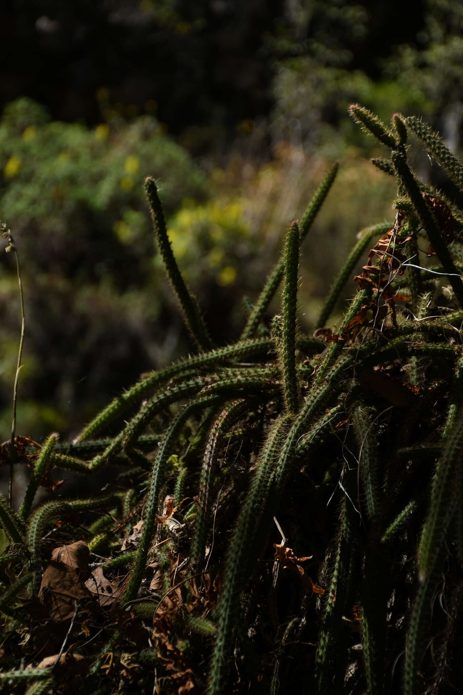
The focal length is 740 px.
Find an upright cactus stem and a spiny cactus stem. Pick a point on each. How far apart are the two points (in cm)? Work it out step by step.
Upright cactus stem: pixel (289, 320), depth ≈ 76.0 cm
Spiny cactus stem: pixel (156, 490), depth ≈ 73.5 cm
Gap in the image plane ≈ 21.6 cm
Depth gap = 76.0 − 73.5 = 2.5 cm
Distance = √(gap in the image plane² + depth gap²) = √(21.6² + 2.5²) = 21.7 cm
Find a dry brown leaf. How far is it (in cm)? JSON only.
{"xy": [65, 580], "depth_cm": 72.9}
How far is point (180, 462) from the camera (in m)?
0.83
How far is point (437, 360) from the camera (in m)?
0.77
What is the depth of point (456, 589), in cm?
68.0
